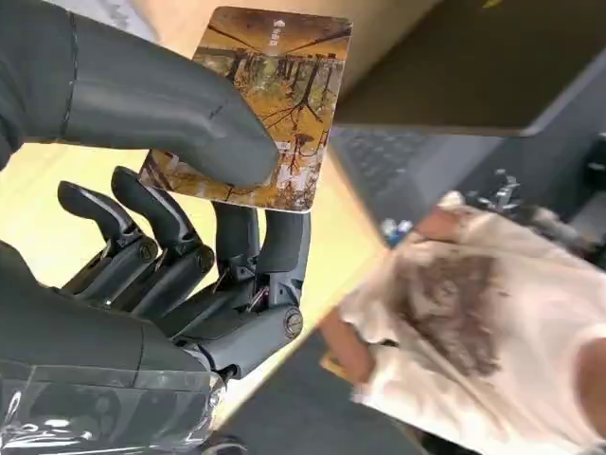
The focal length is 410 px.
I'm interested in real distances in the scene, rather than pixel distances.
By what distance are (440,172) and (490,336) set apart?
33.9 cm

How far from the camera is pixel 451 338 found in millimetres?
747

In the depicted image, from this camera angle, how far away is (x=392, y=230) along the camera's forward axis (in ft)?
1.780

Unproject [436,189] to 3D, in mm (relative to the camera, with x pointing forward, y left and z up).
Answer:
(551, -172, 50)

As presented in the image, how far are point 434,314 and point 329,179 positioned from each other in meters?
0.431

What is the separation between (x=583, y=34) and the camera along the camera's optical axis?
0.847ft

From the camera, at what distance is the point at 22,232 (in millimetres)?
309

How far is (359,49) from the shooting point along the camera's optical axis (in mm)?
410

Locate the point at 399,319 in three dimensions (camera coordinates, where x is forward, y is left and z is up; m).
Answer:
(0.813, -0.185, -0.180)

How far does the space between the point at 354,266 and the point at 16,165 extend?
0.407 m

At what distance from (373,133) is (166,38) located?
23.4 centimetres

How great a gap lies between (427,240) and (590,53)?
2.090 feet

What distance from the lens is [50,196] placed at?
0.311m

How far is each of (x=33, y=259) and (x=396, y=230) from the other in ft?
1.352

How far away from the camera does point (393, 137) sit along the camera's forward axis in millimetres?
466

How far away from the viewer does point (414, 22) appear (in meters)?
0.434

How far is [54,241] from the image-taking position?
0.327 m

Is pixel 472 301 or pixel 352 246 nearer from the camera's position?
pixel 352 246

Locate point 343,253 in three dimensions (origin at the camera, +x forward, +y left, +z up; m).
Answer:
(0.537, -0.051, -0.034)
